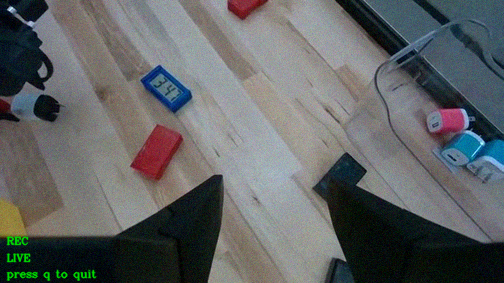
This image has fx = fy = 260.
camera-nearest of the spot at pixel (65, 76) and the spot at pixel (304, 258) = The spot at pixel (304, 258).
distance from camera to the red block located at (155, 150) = 308 millimetres.
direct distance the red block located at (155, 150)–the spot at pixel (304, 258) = 215 millimetres.
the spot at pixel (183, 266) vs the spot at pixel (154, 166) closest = The spot at pixel (183, 266).
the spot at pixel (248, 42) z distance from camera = 392 millimetres.
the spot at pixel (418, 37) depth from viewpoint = 403 millimetres.
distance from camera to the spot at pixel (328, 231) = 303 millimetres.
